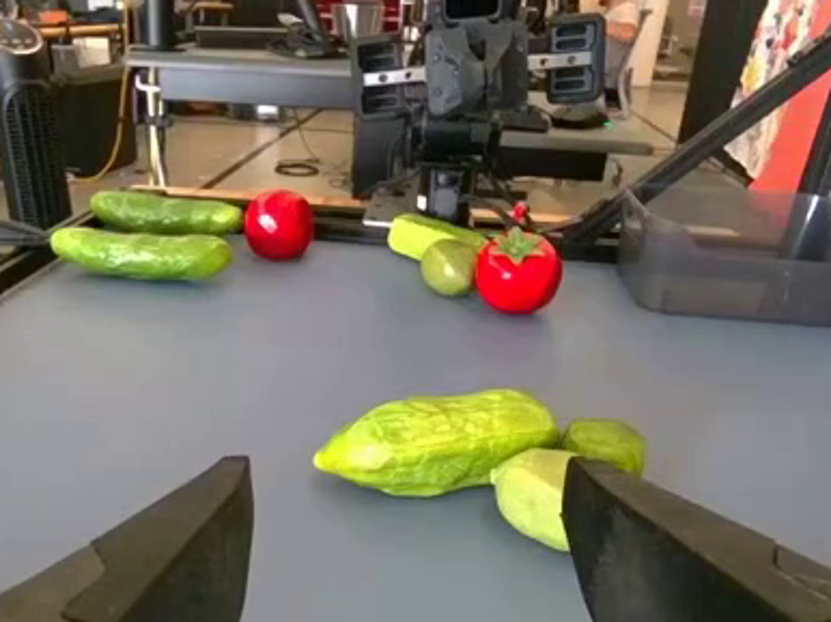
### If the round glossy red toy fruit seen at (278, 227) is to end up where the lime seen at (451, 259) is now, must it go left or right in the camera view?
right

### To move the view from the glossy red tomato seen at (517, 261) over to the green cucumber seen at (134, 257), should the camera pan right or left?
left

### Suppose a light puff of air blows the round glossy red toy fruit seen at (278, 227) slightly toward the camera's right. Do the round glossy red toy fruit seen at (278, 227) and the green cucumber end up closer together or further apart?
further apart

